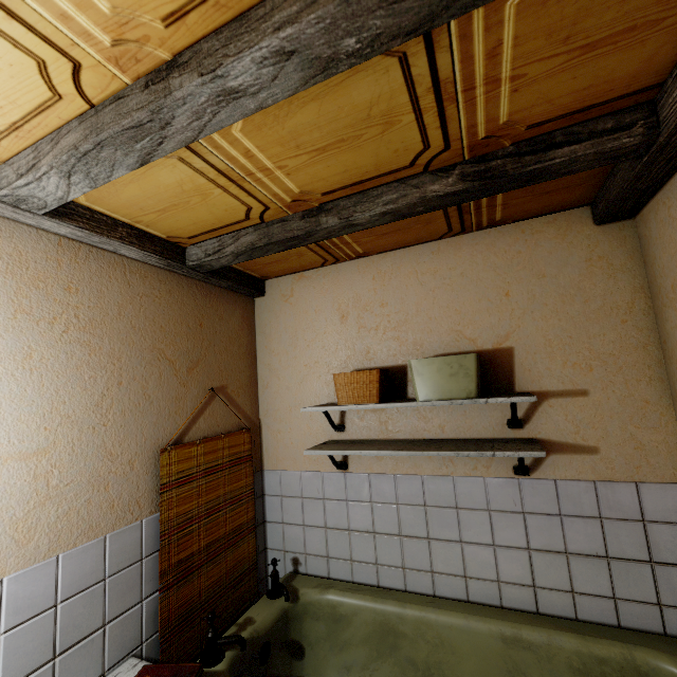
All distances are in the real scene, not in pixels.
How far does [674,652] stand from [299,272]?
9.20 feet

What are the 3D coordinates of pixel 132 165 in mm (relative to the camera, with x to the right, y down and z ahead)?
(-674, -567, 1109)

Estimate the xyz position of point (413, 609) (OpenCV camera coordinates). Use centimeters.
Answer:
(42, 153, 191)

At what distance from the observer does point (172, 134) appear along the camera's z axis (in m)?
0.99

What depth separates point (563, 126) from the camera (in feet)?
4.08

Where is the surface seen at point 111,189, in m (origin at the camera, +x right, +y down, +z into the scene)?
(-0.94, -0.62, 1.41)

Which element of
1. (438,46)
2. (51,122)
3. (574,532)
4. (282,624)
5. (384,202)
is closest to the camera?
(438,46)

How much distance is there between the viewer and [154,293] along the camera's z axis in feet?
6.25

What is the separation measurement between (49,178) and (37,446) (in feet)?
3.31

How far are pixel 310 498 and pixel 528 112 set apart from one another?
2409 mm

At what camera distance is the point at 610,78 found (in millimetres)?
1051

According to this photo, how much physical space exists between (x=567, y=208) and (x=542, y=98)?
99 cm

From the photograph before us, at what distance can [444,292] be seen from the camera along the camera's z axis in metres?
2.14

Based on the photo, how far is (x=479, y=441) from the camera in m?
1.90

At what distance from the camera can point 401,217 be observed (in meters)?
1.60

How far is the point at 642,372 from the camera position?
1.71 metres

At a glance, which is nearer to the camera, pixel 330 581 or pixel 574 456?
pixel 574 456

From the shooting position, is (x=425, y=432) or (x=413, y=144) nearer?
(x=413, y=144)

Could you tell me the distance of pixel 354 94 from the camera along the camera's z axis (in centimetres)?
104

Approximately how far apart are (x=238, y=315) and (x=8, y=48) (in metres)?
1.79

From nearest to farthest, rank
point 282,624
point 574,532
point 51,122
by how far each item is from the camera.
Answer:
1. point 51,122
2. point 574,532
3. point 282,624

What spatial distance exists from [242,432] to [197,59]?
207cm

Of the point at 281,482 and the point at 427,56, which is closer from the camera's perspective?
the point at 427,56
